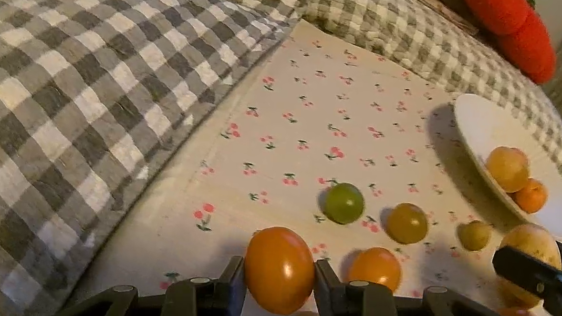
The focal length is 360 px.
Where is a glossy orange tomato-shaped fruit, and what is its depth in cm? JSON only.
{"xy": [277, 259], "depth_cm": 13.6}
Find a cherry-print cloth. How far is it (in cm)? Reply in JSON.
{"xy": [327, 113], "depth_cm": 32.1}
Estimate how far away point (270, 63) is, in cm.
33.4
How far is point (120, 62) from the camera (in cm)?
18.7
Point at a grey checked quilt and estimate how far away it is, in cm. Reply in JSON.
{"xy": [351, 3], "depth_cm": 40.2}
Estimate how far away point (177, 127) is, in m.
0.214
